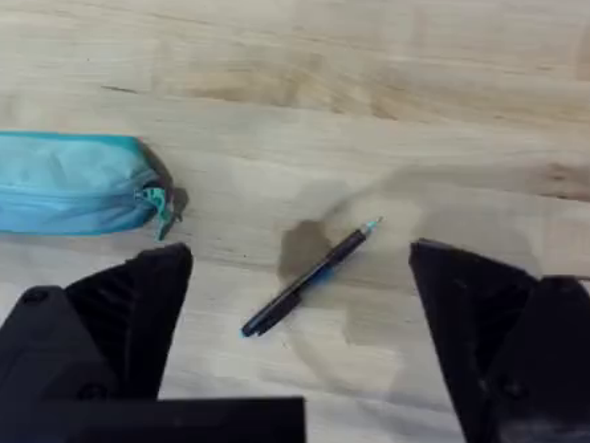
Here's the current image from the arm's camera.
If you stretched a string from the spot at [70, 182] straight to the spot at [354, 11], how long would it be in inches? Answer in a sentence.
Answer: Measured in 3D, the distance from the spot at [70, 182] to the spot at [354, 11] is 10.0 inches.
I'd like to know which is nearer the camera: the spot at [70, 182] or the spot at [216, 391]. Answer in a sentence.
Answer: Out of the spot at [70, 182] and the spot at [216, 391], closest to the camera is the spot at [70, 182].
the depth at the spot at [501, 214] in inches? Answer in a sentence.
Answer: From the viewpoint of this photo, the spot at [501, 214] is 14.8 inches away.
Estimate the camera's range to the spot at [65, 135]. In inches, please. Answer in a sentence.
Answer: In this image, the depth of the spot at [65, 135] is roughly 15.8 inches.
